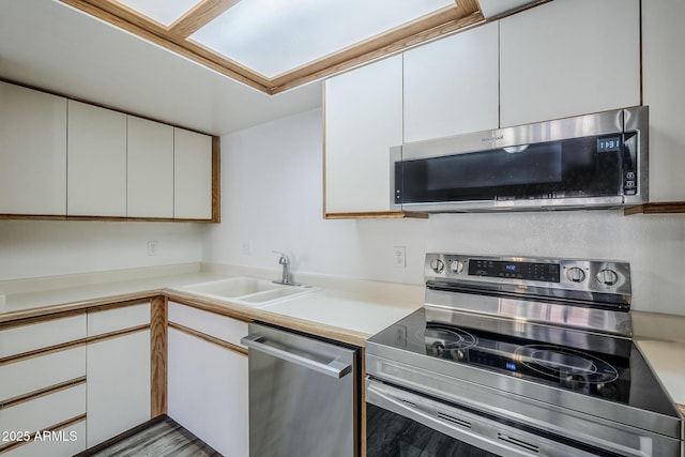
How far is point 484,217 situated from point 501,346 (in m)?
0.63

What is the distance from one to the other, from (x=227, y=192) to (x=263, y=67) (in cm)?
128

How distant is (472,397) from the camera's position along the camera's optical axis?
84cm

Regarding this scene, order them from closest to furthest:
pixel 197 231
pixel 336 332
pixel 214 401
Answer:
pixel 336 332 → pixel 214 401 → pixel 197 231

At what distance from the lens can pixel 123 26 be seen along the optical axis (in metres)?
1.26

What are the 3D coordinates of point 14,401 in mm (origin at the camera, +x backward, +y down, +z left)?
(-1494, 824, 1560)

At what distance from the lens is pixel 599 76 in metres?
1.00

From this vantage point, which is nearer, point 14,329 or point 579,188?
point 579,188

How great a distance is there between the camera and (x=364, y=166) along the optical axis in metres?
1.50

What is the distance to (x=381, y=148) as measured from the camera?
1.45 m

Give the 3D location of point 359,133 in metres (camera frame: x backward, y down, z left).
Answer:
(-1.52, -0.46, -0.08)

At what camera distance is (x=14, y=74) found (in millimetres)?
1616

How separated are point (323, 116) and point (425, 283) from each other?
39.3 inches

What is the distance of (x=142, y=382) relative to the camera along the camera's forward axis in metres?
1.94

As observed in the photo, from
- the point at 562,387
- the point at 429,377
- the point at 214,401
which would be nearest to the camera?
the point at 562,387

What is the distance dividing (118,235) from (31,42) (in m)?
1.39

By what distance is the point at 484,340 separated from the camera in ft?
3.54

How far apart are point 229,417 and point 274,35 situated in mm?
1871

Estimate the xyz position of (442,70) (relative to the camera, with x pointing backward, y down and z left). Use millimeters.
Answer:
(-1283, -647, -409)

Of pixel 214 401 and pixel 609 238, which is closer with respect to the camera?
pixel 609 238

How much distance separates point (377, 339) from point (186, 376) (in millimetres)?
1415

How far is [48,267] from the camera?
2039mm

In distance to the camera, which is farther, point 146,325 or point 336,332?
point 146,325
